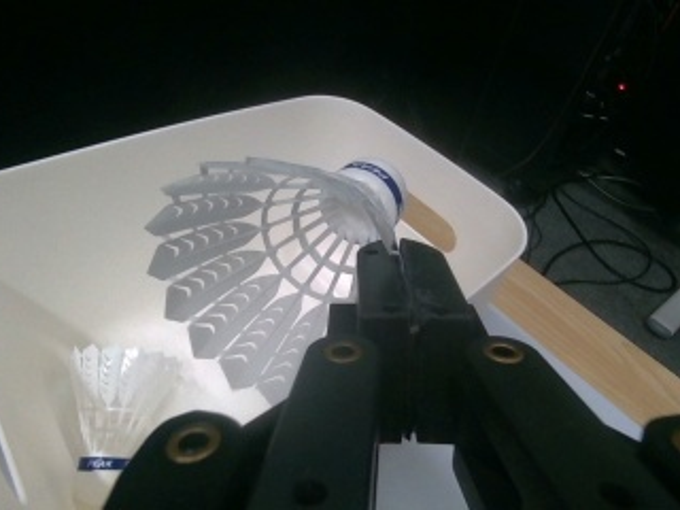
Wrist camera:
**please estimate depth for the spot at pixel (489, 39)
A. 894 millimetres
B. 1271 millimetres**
B.

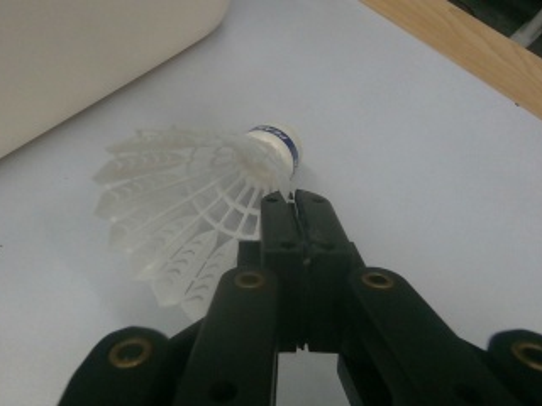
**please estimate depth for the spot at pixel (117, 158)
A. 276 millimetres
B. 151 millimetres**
B.

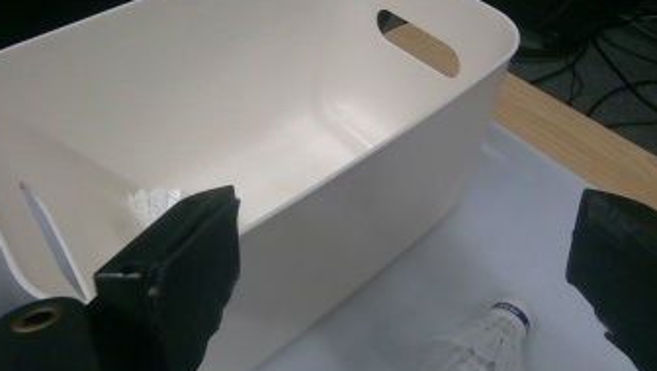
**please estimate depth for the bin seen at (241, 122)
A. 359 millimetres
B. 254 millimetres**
A.

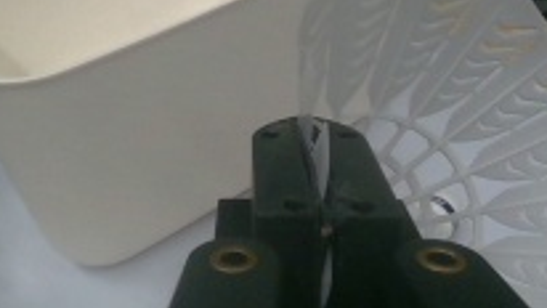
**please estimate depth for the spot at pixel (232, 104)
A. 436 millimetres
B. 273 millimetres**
B.

